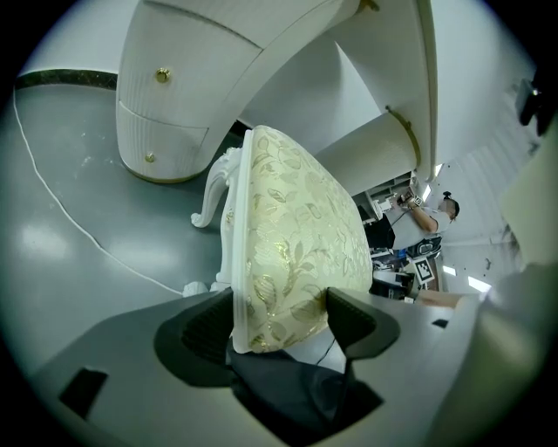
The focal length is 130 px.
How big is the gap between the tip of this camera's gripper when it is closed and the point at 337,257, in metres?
0.053

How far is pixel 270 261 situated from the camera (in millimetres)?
86

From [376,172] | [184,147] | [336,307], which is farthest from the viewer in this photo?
[376,172]

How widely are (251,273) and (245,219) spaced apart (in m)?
0.037

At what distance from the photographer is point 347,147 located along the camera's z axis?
0.501 metres

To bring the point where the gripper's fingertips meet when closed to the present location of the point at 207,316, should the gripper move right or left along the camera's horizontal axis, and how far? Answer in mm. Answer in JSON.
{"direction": "left", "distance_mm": 43}

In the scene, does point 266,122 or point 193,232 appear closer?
point 193,232

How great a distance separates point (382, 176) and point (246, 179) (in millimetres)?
704

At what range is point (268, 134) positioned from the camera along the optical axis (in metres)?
0.118

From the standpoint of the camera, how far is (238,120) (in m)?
0.683

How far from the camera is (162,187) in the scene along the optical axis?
0.355m

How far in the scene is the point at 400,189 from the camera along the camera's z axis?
1337mm

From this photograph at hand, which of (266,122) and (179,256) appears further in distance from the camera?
(266,122)

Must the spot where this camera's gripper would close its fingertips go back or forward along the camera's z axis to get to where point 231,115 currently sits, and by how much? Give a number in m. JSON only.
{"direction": "forward", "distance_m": 0.222}

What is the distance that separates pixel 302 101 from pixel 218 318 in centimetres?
95.5

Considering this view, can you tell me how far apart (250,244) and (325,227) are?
2.87 inches

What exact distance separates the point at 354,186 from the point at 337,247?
63.4 cm

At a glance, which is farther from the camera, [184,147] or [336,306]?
[184,147]

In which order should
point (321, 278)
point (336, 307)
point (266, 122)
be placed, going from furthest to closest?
point (266, 122), point (321, 278), point (336, 307)

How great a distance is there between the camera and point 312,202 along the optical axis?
0.398 ft

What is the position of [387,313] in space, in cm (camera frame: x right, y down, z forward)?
(4.6, 3.9, 4.0)

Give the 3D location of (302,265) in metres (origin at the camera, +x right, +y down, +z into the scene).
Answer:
(0.017, 0.033, 0.097)

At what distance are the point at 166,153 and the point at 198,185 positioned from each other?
0.539 ft

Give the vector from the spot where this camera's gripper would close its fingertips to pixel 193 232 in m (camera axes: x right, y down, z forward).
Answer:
(-0.292, -0.021, 0.277)

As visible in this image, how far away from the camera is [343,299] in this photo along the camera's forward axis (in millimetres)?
65

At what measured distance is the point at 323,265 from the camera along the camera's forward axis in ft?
0.350

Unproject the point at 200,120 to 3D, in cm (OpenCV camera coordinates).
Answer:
(-21.4, -27.5, 27.0)
